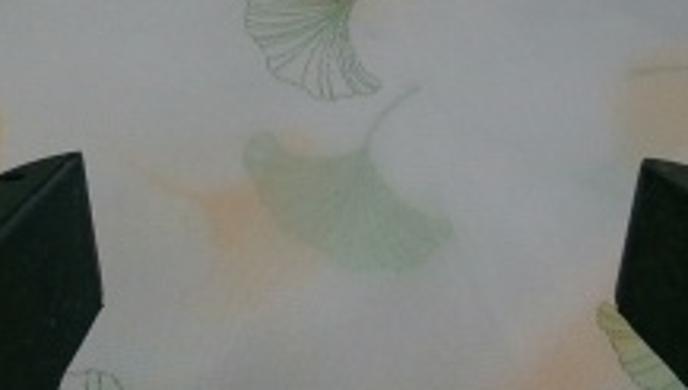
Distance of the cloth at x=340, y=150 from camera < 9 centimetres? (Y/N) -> N
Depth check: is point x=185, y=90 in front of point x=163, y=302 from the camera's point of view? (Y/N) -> N
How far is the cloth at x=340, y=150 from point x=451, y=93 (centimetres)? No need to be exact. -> 4 centimetres
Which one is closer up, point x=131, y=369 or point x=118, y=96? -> point x=131, y=369
